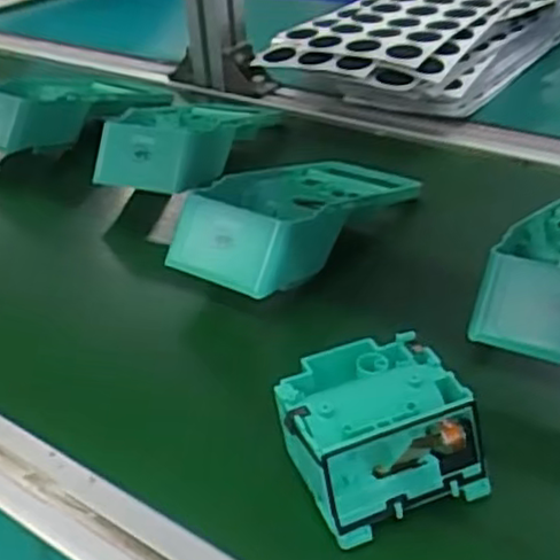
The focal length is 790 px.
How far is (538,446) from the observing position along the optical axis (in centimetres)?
36.1

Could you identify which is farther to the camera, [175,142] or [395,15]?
[395,15]

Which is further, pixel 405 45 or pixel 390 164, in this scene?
pixel 405 45

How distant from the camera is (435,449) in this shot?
331 millimetres

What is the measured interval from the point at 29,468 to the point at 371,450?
0.16 m

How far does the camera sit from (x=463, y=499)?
33.4 centimetres

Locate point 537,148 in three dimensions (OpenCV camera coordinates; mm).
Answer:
(201, -102, 614)

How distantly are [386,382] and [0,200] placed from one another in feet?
1.36

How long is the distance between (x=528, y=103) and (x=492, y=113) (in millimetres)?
72

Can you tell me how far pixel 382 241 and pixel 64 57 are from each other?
52.6 cm

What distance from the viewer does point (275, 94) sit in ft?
2.43

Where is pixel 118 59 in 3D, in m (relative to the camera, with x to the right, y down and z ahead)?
(-0.175, -0.240, 0.859)

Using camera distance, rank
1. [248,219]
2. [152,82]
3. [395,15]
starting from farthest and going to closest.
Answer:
[152,82] > [395,15] > [248,219]

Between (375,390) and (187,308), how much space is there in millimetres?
165

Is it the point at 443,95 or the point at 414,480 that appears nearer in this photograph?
the point at 414,480

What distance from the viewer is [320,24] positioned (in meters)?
0.73

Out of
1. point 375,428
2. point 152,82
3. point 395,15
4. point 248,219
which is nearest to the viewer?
point 375,428

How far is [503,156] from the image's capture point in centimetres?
61.3

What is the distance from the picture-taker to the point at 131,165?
570 millimetres

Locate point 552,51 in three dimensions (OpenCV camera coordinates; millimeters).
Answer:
(275, -231, 797)

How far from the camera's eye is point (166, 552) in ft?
1.06

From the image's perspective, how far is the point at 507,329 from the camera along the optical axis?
39.3 centimetres
